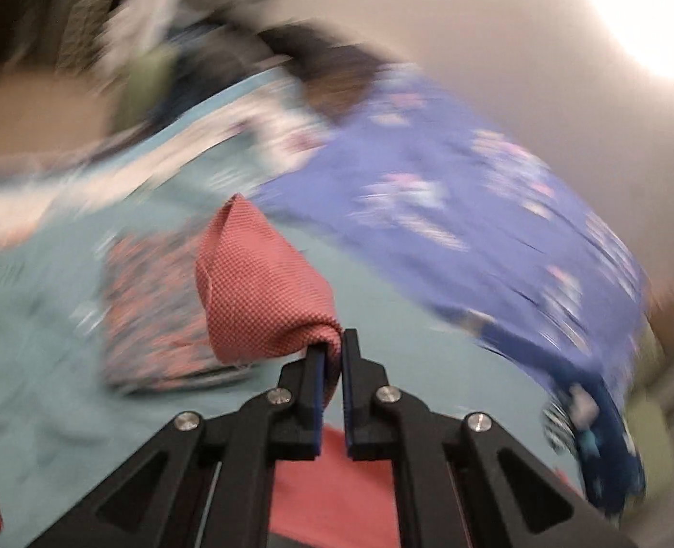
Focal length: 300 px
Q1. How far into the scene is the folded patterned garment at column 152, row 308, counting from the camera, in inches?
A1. It's about 12.0 inches away.

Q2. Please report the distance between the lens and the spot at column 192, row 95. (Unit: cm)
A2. Roughly 61.8 centimeters.

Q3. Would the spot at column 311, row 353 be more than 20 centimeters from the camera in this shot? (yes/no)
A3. No

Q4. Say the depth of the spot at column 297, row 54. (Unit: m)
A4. It's 0.798 meters away.

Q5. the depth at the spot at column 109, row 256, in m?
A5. 0.328 meters.

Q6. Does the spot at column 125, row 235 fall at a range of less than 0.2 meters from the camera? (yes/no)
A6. No

